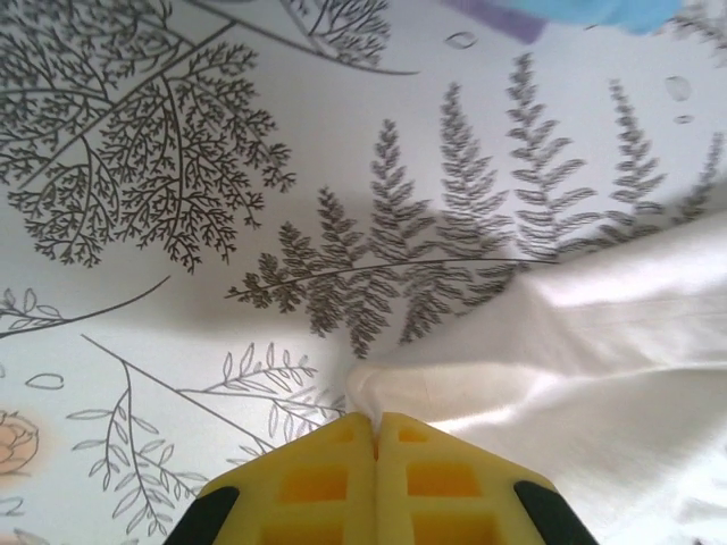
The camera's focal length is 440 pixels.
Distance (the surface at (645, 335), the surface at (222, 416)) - 12.7 cm
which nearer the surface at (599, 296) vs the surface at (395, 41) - The surface at (395, 41)
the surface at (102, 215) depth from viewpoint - 9.0 cm
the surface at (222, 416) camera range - 11.2 cm
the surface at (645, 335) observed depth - 13.6 cm
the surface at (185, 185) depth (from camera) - 9.3 cm
